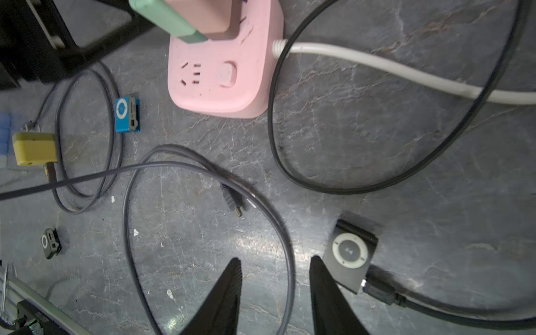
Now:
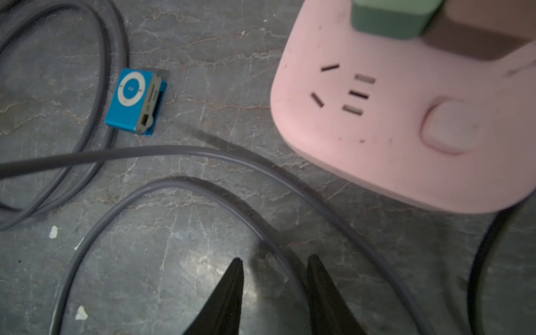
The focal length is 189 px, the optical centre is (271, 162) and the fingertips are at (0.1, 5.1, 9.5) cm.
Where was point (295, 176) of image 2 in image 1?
[205, 125]
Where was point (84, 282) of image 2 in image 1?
[132, 217]
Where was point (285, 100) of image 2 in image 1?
[173, 88]
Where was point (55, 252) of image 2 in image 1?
[116, 208]
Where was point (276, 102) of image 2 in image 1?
[170, 90]
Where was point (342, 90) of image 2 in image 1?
[191, 74]
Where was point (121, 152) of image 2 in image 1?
[129, 145]
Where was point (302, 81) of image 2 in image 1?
[176, 76]
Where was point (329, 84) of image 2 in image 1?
[186, 73]
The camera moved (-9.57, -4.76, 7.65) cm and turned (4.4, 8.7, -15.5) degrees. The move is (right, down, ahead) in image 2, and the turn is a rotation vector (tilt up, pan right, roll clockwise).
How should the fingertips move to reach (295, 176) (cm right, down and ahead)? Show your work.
Same point in image 1: (205, 125)
Lens distortion: small
Without the rotation = (205, 125) rotated by (-4.4, -8.7, 15.5) degrees = (184, 117)
Shift in x = 184 - 295 = -111 px
Pixels from centre = 184 - 271 = -87 px
Depth = (focal length · move right - pixels from centre · move ahead) / shift = (189 · (-9.57) - (-87) · 7.65) / (-111) = (-1808.73 - (-665.55)) / (-111) = -1143.18 / (-111) = 10.3 cm
Right of the camera = (x - centre x) · depth / focal length = (295 - 271) · 10.3 / 189 = 1.3 cm
Down from the camera = (y - centre y) · depth / focal length = (176 - 162) · 10.3 / 189 = 0.8 cm
Offset = (right, down, depth) - fingertips = (1.3, 0.8, 10.3) - (0.1, 5.1, 9.5) = (1.2, -4.3, 0.8) cm
If I closed now, would that point be between the fingertips? no
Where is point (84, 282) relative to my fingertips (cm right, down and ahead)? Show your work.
Same point in image 1: (132, 217)
Lens distortion: small
Without the rotation = (132, 217) rotated by (-4.4, -8.7, 15.5) degrees = (64, 192)
Shift in y = 192 - 282 = -90 px
Pixels from centre = 192 - 162 = 30 px
Depth = (focal length · move down - pixels from centre · move ahead) / shift = (189 · (-4.76) - 30 · 7.65) / (-90) = (-899.64 - 229.5) / (-90) = -1129.14 / (-90) = 12.5 cm
Right of the camera ≈ -12.4 cm
Down from the camera ≈ 7.4 cm
Offset = (right, down, depth) - fingertips = (-12.4, 7.4, 12.5) - (0.1, 5.1, 9.5) = (-12.5, 2.3, 3.0) cm
If I closed now, would that point be between the fingertips? no
